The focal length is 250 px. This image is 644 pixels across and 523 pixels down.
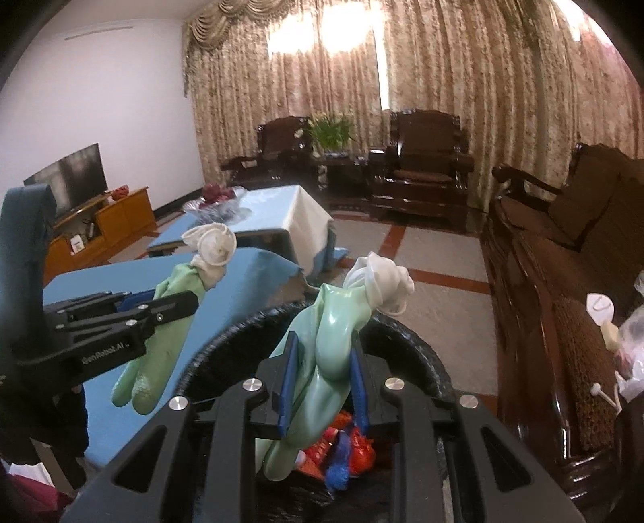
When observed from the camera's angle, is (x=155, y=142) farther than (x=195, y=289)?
Yes

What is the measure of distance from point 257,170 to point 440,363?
2.815m

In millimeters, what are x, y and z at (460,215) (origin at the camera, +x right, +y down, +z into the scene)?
(1052, -447, 1638)

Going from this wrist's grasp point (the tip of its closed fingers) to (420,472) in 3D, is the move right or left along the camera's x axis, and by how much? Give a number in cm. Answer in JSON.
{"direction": "right", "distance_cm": 2.1}

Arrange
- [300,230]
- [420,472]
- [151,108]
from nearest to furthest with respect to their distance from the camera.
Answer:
[420,472] → [300,230] → [151,108]

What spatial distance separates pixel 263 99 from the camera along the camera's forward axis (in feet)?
8.324

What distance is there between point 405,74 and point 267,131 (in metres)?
1.744

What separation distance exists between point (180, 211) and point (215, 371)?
3.694 m

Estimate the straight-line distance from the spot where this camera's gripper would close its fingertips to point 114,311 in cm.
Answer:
16.1

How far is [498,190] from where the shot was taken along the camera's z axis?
1932 mm

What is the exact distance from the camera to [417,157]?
6.611ft

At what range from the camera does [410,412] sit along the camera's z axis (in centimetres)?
6.1

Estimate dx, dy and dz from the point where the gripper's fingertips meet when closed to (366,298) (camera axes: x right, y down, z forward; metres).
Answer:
(0.023, -0.023, 0.005)

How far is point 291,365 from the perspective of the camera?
9.2cm

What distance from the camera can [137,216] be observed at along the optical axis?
7.984 ft

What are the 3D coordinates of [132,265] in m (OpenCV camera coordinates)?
(-0.634, -0.031, 0.648)

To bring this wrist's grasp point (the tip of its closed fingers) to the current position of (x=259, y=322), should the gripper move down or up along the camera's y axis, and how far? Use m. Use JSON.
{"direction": "down", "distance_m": 0.033}

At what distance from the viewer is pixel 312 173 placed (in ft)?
8.100

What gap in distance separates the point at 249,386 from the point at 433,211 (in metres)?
1.940

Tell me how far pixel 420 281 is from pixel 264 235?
0.883 m

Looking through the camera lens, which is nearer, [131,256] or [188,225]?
[188,225]

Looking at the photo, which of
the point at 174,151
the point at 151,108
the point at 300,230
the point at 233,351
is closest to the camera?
the point at 233,351

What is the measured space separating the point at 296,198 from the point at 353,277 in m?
0.937

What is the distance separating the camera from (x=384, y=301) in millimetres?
137

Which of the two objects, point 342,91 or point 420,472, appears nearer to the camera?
point 420,472

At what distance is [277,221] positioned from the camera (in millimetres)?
779

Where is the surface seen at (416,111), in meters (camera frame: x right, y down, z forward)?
(0.916, -1.589, 1.904)
